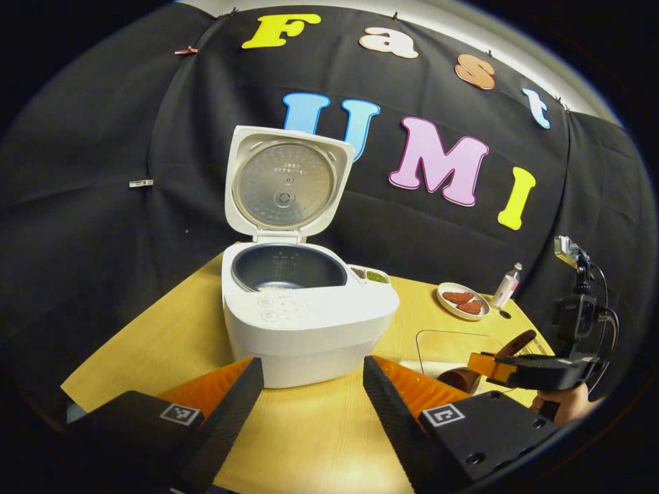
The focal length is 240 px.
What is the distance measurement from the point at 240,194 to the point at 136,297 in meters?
0.774

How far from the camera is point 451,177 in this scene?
0.707 meters

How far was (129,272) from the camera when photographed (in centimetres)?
64.2

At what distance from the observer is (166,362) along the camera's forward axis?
0.265 meters

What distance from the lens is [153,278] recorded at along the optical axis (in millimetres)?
767

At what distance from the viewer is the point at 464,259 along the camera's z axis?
808 mm

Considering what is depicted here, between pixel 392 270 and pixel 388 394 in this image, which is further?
pixel 392 270

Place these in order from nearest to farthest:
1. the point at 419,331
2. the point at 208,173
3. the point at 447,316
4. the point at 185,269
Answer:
the point at 419,331
the point at 447,316
the point at 208,173
the point at 185,269

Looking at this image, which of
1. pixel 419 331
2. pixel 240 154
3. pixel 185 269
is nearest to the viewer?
pixel 240 154

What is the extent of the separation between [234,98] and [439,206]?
0.871 meters

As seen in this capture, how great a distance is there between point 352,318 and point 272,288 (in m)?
0.281

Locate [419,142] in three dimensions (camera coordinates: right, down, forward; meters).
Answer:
(0.313, -0.405, 0.674)

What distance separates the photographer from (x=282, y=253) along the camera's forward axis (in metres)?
0.484

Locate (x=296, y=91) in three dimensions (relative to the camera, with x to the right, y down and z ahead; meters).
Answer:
(-0.098, -0.622, 0.630)

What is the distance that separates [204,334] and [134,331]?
0.503 feet

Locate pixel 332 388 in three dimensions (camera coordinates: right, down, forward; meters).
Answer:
(0.010, 0.259, 0.310)

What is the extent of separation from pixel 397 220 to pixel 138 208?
965 mm

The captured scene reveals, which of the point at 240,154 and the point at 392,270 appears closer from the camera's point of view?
the point at 240,154

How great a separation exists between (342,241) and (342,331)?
23.14 inches

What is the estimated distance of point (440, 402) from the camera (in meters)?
0.075

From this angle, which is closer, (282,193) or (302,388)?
(302,388)

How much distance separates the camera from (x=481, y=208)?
734 mm

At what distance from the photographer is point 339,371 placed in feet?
1.001
